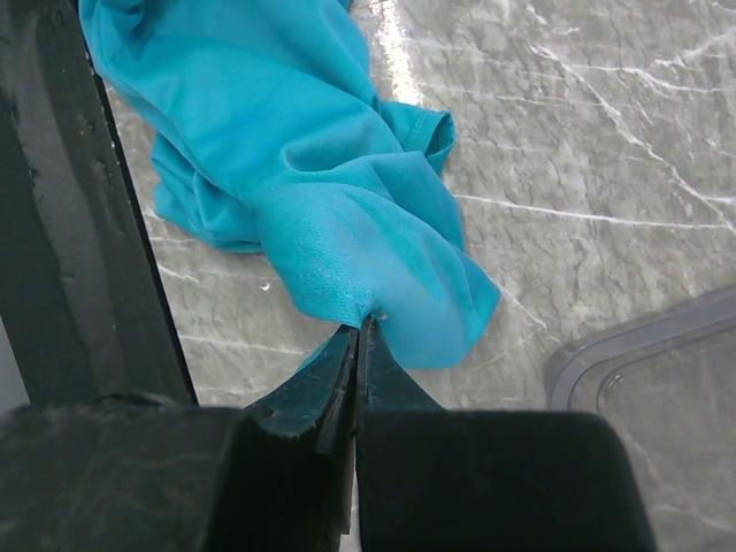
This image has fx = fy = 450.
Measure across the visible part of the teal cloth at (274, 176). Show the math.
Real size ≈ 16.0 cm
Edge pixels: (225, 250), (365, 43)
Size in pixels = √((365 - 225)² + (250 - 43)²) = 250 px
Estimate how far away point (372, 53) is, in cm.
31.8
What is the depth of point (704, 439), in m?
0.34
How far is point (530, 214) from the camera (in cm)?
32.7
